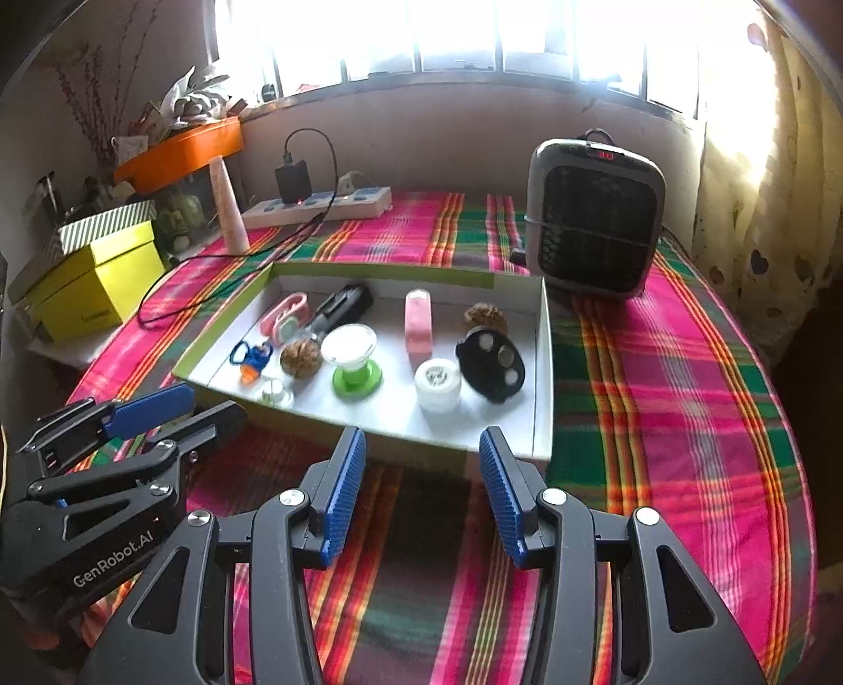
Suppose the lens is sharp at the distance of the small white cap near column 437, row 379. Is the white power strip blurry from being in front of the focus or behind the focus?
Answer: behind the focus
Towing the small white cap near column 437, row 379 and the white power strip away from the lens together, is the white power strip the trailing one?
Answer: no
